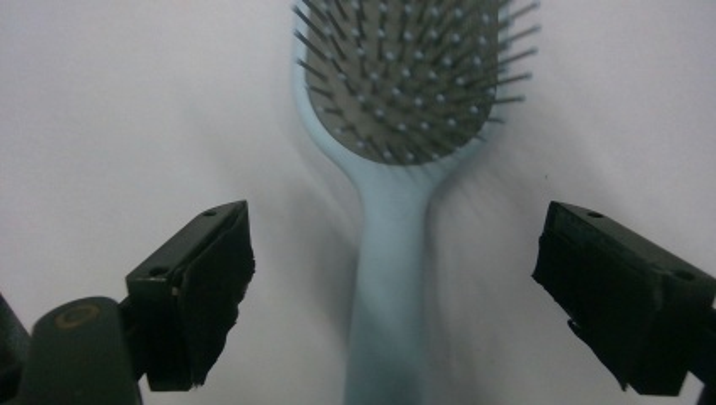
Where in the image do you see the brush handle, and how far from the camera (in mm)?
column 390, row 279, 116 mm
